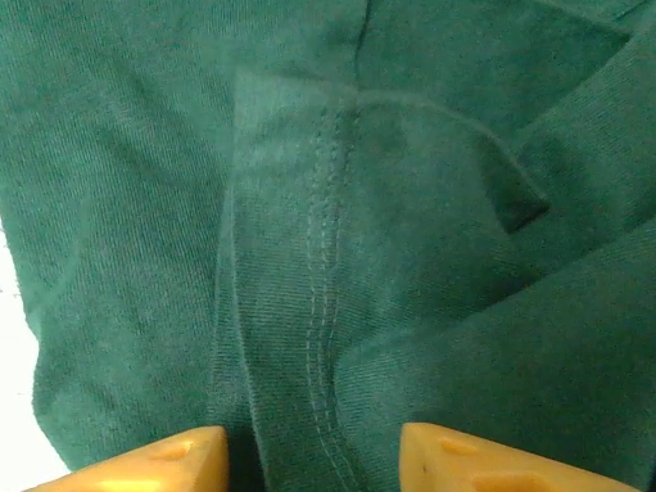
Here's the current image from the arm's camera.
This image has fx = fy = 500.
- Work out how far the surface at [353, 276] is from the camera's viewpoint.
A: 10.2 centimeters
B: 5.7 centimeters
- A: 10.2 centimeters
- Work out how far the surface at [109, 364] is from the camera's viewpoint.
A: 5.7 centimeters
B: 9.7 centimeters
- B: 9.7 centimeters
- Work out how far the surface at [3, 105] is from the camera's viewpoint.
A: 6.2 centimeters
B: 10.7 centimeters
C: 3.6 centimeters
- B: 10.7 centimeters
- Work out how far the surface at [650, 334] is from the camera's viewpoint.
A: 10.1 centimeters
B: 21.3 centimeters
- A: 10.1 centimeters
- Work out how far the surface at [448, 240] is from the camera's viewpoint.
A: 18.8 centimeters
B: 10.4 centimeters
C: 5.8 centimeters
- B: 10.4 centimeters
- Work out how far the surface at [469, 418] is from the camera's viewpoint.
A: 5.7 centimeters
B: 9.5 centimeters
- B: 9.5 centimeters
